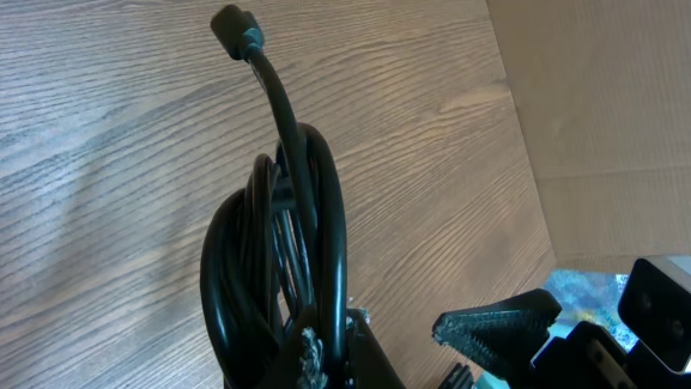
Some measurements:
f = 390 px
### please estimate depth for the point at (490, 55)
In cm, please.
The depth is 74.5 centimetres.

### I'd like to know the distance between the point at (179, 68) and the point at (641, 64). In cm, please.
That's roughly 70.4 centimetres.

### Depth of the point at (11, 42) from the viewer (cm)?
Depth: 27.9 centimetres.

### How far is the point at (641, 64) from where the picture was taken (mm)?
I'd say 636 millimetres.

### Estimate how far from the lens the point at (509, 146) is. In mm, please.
764 millimetres from the camera.

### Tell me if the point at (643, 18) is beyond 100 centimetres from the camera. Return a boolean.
false

